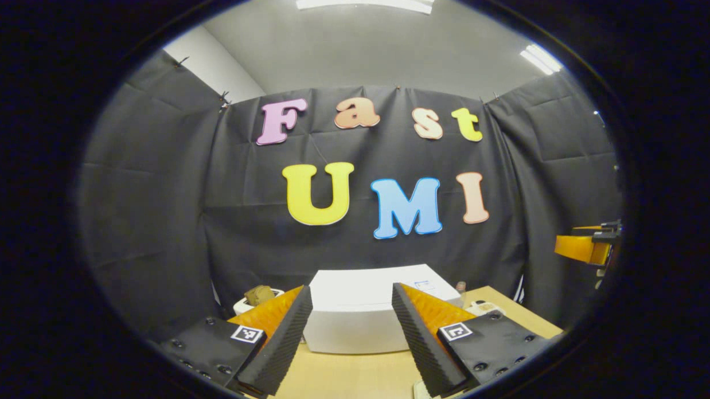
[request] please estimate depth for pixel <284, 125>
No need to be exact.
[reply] I'd estimate 37 in.
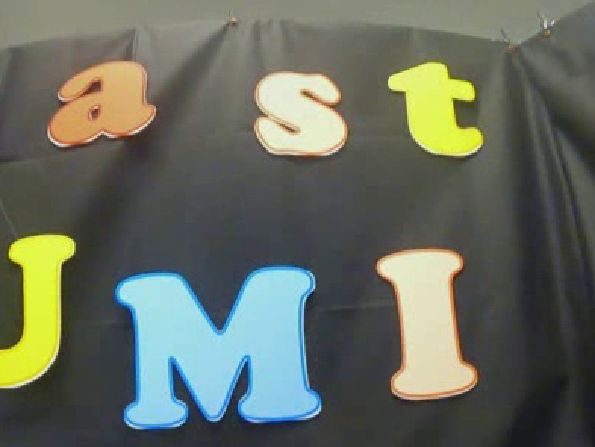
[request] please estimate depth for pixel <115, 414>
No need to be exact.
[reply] I'd estimate 28 in.
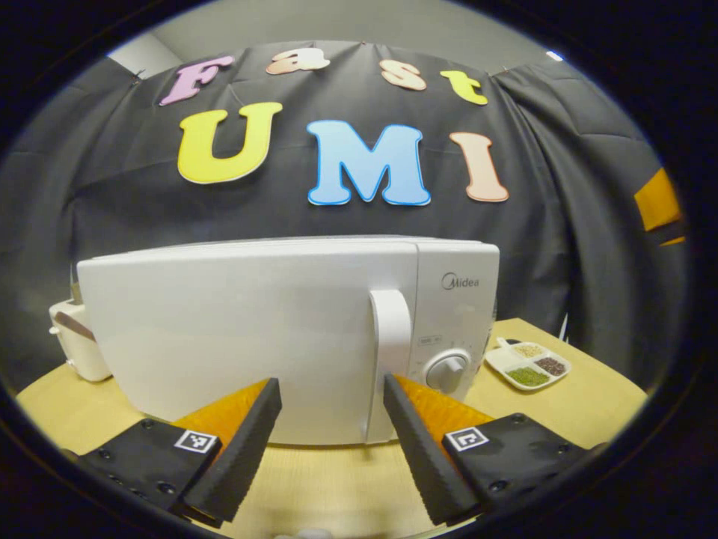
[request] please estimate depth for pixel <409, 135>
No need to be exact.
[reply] I'd estimate 26 in.
